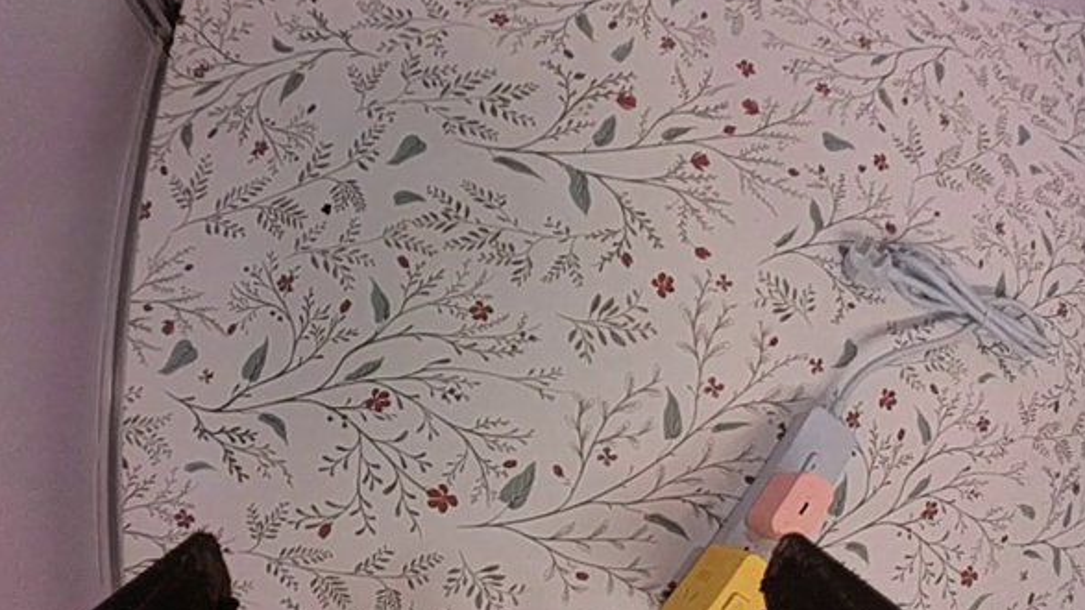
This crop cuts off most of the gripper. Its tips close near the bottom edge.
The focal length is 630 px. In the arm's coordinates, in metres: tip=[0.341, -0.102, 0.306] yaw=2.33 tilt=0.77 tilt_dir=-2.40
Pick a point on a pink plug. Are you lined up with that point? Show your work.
Pink plug: at (793, 505)
Going straight down, the gripper lands at: (489, 501)
Offset right in the image ≈ 0.173 m
Offset up in the image ≈ -0.010 m
Image right, in the arm's axes = (cos(yaw), sin(yaw)) = (cos(2.33), sin(2.33)) = (-0.688, 0.725)
Image up, in the arm's axes = (-sin(yaw), cos(yaw)) = (-0.725, -0.688)
Move = offset right × image right + offset up × image up = 0.173 × (-0.688, 0.725) + (-0.010) × (-0.725, -0.688) = (-0.112, 0.132) m
Goal = tip + move = (0.341, -0.102) + (-0.112, 0.132) = (0.229, 0.030) m
Distance to move = √((-0.112)² + 0.132²) = 0.173 m
Lined up (within 0.02 m)? 0.173 ≥ 0.02, so no
